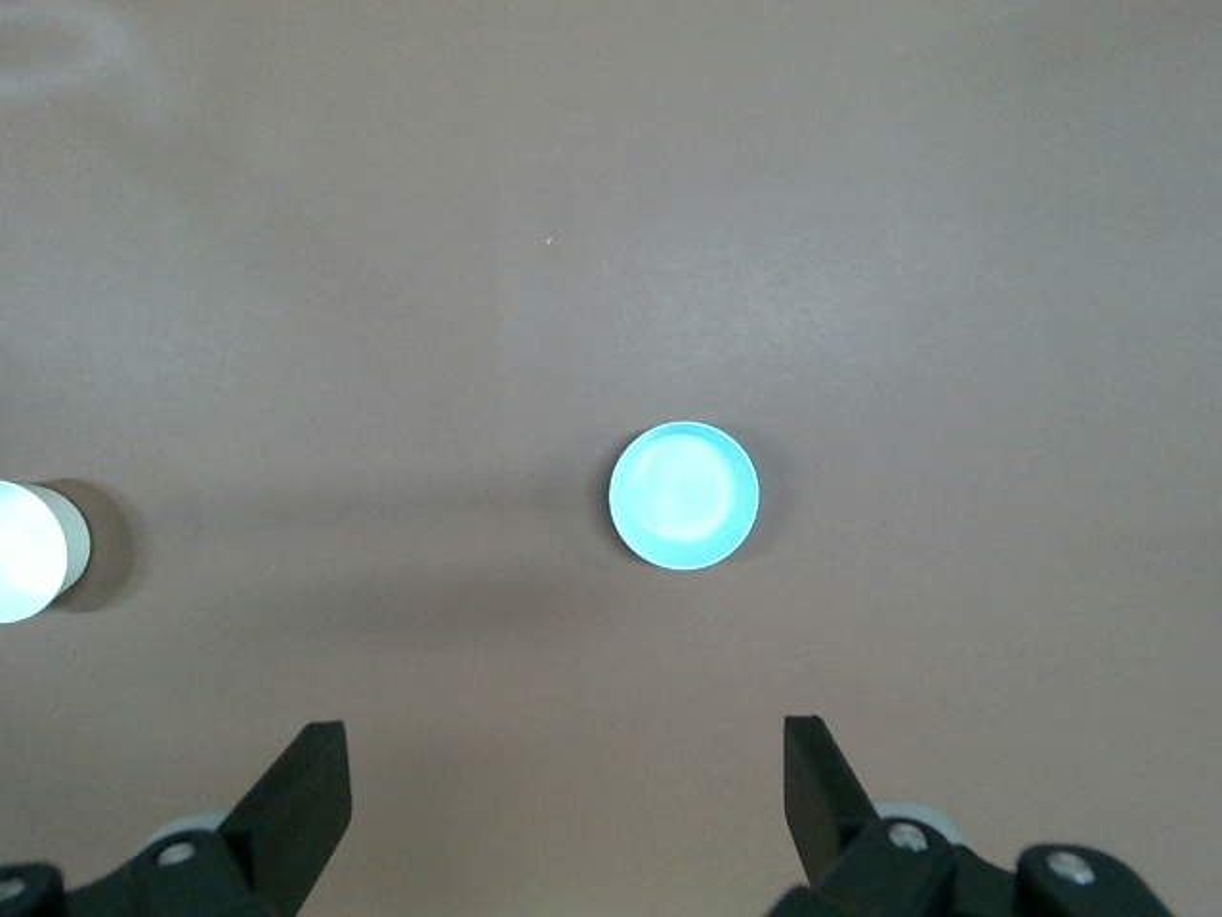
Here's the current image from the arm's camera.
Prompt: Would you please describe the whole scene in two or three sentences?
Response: A plain, slightly shiny grey-brown surface fills the view, with a round turquoise dish-like object resting near the middle. At the left edge, a white rounded object that looks like a cup is partly cut off and casts a shadow to its right. Two black gripper fingers with metal screws reach in from the bottom corners.

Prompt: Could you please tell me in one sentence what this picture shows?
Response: The picture shows a round, light turquoise bowl-like object and part of a white, cup-like object on a plain grey-brown surface, with two black gripper fingers at the bottom edge.

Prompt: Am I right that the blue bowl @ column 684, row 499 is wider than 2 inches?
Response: Yes

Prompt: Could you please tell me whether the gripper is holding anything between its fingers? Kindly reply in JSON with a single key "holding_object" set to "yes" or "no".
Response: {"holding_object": "no"}

